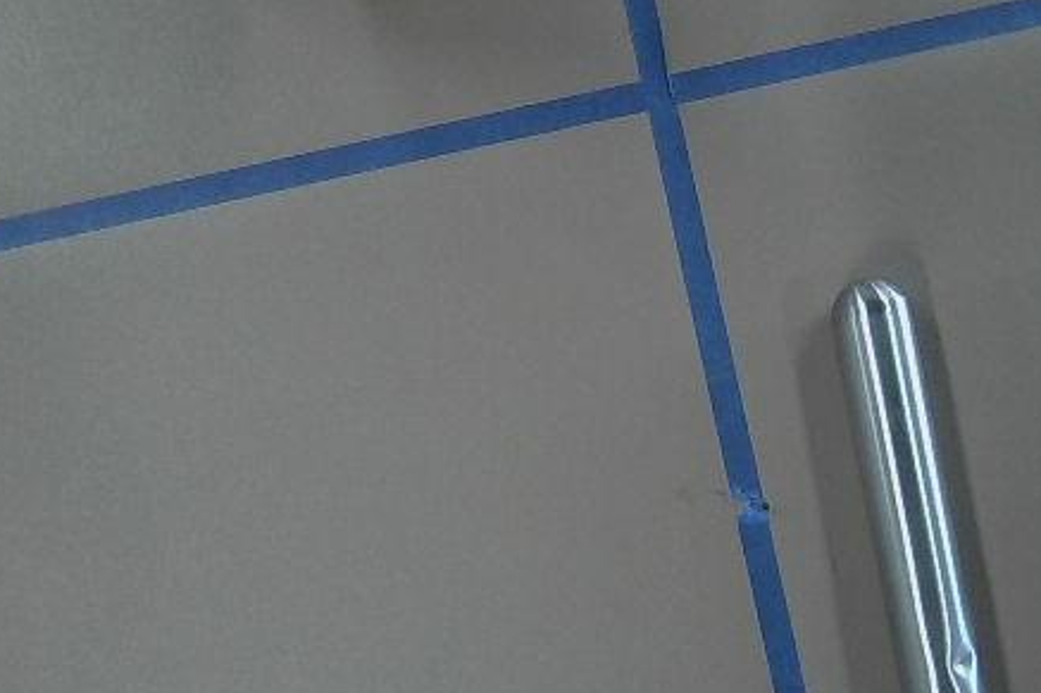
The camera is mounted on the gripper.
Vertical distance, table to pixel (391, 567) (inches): 0
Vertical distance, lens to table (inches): 14
